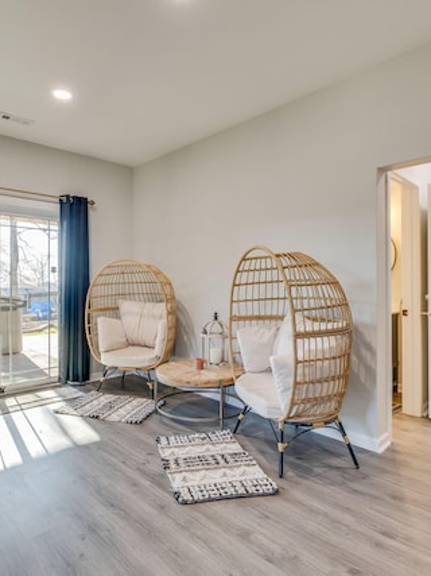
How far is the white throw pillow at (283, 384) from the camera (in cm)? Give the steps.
Opposite edges: (275, 355), (285, 413)
True span ≈ 36.1 cm
Apparent span = √((285 - 275)² + (413 - 355)²) = 59 px
Focal length ≈ 380 px
Depth = focal length × true span / apparent span = 380 × 36.1 / 59 = 232.5 cm
